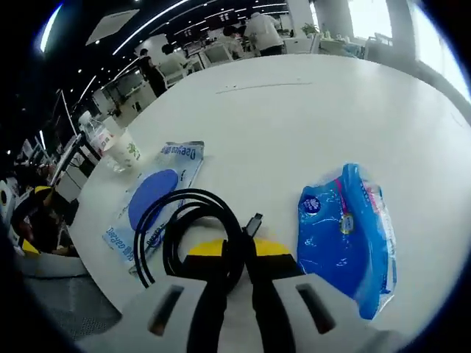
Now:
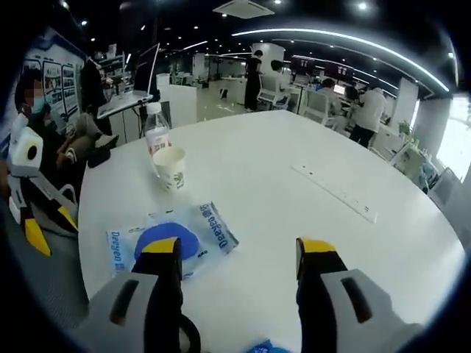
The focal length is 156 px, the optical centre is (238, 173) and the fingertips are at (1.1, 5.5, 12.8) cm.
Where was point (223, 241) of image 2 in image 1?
[192, 151]
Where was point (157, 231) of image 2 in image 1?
[139, 195]
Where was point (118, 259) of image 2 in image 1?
[122, 247]
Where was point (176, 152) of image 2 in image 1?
[120, 134]
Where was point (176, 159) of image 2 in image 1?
[121, 135]
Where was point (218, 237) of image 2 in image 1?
[186, 153]
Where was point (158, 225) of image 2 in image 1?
[136, 190]
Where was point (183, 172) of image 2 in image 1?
[133, 143]
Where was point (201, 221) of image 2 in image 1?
[167, 158]
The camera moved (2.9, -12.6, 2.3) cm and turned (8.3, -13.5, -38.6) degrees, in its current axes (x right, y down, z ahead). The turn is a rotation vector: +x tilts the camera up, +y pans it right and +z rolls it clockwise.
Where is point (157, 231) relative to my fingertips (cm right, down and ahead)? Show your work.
Same point in image 1: (139, 195)
Lens distortion: too large to triangulate
Depth ≈ 22.6 cm
Right of the camera ≈ -13.7 cm
Down from the camera ≈ 9.8 cm
From the fingertips = (right, down, depth) - fingertips = (-13.7, 9.8, 22.6) - (1.1, 5.5, 12.8) = (-14.8, 4.3, 9.8) cm
Between the fingers? no
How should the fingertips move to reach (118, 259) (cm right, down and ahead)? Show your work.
Same point in image 1: (122, 247)
Lens distortion: too large to triangulate
Depth ≈ 16.4 cm
Right of the camera ≈ -19.3 cm
Down from the camera ≈ 14.0 cm
From the fingertips = (right, down, depth) - fingertips = (-19.3, 14.0, 16.4) - (1.1, 5.5, 12.8) = (-20.4, 8.5, 3.6) cm
Between the fingers? no
